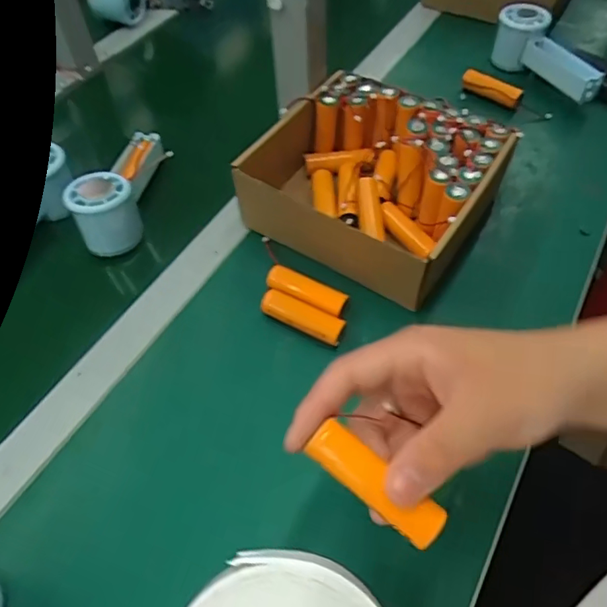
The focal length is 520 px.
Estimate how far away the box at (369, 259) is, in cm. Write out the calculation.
Opposite edges: (271, 127), (474, 230)
Real size: about 21.1 cm
Apparent size = sqrt((474 - 271)^2 + (230 - 127)^2) = 228 px
Distance = focal length * real size / apparent size = 520 * 21.1 / 228 = 48.1 cm
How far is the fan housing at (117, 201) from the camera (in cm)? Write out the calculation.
Opposite edges: (76, 226), (172, 153)
Real size: about 11.6 cm
Apparent size = sqrt((172 - 76)^2 + (226 - 153)^2) = 121 px
Distance = focal length * real size / apparent size = 520 * 11.6 / 121 = 49.9 cm
